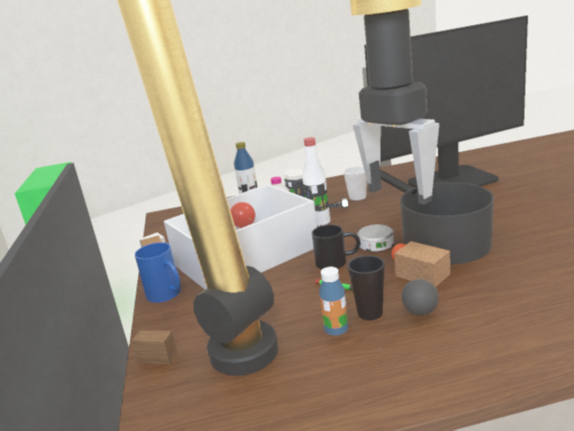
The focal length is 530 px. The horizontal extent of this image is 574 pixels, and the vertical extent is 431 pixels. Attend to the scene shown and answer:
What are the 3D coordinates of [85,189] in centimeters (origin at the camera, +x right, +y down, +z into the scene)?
(-159.0, -20.2, 422.2)

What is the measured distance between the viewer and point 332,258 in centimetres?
118.3

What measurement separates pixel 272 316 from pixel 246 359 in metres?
0.176

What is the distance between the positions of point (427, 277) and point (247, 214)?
454 millimetres

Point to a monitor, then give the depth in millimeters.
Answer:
(465, 92), 1500 millimeters

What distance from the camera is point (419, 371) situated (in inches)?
33.64

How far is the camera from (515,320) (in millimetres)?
942

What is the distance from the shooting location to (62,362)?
3.770ft

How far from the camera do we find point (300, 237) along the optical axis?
1270 millimetres

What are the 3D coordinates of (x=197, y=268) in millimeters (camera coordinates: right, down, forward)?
(-198, 118, 1186)

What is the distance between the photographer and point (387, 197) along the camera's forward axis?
1546mm

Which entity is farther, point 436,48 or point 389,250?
point 436,48

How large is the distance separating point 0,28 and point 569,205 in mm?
3716

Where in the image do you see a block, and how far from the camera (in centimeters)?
(154, 347), 94.9 centimeters

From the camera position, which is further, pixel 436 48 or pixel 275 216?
pixel 436 48

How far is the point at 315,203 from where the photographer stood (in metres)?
1.401

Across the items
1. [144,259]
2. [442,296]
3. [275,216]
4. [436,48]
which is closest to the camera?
[442,296]

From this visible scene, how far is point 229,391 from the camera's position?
872 millimetres

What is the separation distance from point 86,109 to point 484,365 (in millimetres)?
3866
